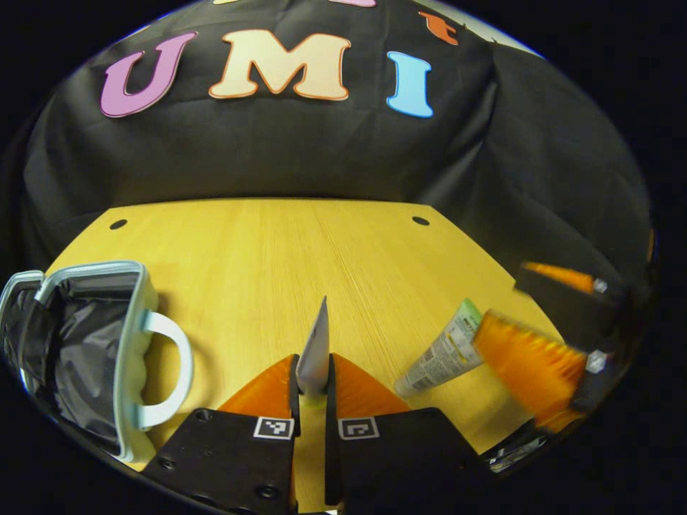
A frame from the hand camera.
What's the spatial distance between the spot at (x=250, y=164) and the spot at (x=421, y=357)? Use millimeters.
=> 592 mm
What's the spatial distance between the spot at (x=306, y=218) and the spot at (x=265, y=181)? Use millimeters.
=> 181 mm
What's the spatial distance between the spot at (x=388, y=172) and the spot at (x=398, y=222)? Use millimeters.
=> 186 mm
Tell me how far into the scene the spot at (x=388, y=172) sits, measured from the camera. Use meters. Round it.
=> 0.65 m
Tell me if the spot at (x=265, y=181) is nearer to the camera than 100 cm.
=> yes
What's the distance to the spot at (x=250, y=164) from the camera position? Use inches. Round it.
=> 20 in
